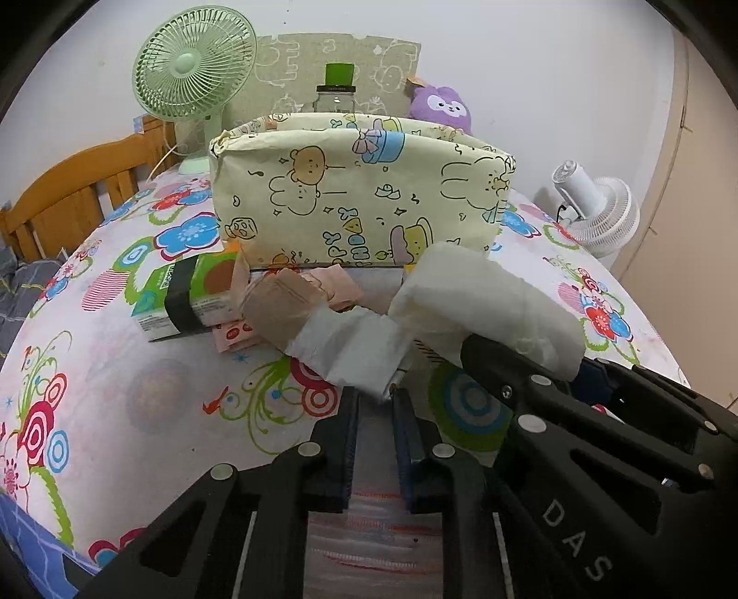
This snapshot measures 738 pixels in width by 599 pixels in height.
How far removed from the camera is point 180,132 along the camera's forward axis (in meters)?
0.438

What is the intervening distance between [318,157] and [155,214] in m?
0.278

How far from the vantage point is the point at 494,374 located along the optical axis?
3.66 inches

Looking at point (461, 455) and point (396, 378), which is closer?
point (461, 455)

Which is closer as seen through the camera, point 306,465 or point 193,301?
point 306,465

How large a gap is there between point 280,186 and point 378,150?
6.0 cm

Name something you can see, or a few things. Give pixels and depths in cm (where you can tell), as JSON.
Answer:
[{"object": "cream cartoon-print fabric box", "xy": [360, 194], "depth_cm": 16.0}, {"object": "green-and-white carton", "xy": [185, 295], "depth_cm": 13.2}, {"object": "flowered bedsheet", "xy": [139, 392], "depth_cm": 11.5}, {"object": "white folded cloth", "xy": [351, 346], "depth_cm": 12.3}, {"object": "tan band", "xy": [277, 304]}]

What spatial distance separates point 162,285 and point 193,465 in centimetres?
10.7

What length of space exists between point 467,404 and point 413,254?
0.113m

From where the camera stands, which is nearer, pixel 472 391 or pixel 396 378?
pixel 396 378

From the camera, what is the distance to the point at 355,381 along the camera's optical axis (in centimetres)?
11.9

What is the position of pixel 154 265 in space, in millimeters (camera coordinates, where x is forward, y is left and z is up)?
(193, 191, 50)

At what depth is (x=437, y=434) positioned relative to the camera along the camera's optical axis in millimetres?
86

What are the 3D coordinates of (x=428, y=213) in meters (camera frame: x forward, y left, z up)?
(0.175, -0.037, 0.072)

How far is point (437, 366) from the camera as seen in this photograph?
151mm

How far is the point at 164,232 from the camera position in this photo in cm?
23.0

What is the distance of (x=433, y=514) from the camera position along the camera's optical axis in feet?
0.314

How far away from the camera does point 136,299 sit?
163 millimetres
